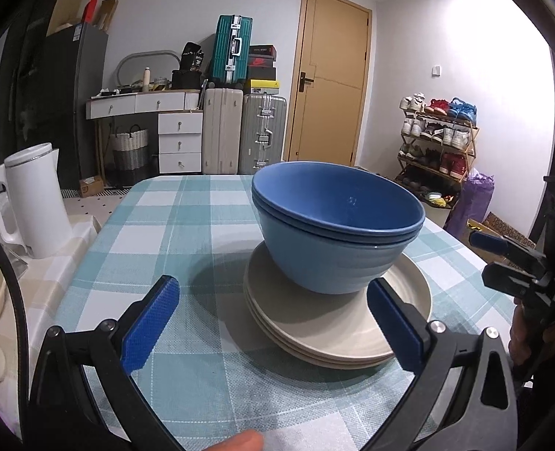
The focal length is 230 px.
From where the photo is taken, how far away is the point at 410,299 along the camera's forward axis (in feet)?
0.893

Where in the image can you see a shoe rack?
[435,143]

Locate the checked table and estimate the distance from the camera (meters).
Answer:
(190,224), 0.432 meters

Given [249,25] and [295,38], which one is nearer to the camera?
[249,25]

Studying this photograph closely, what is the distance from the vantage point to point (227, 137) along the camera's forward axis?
6.707 feet

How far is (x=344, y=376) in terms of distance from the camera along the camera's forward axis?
0.193m

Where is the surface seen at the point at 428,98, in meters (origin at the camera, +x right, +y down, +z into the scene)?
(1.897, -1.521, 1.971)

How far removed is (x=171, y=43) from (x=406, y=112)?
2.916 m

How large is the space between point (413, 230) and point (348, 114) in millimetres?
3491

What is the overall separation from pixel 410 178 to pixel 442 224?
94.1 centimetres

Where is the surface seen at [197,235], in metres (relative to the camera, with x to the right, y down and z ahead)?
(-0.148, 0.020, 0.398)

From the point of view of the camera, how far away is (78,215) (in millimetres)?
555

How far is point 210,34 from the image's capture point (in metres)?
1.858

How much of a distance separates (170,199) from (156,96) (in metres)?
1.842

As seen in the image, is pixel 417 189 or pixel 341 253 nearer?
pixel 341 253

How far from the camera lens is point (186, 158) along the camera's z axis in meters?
2.046

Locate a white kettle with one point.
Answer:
[32,202]

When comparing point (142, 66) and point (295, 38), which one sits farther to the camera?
point (295, 38)

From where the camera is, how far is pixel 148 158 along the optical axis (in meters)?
2.018

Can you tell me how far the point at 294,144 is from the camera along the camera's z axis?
120.29 inches
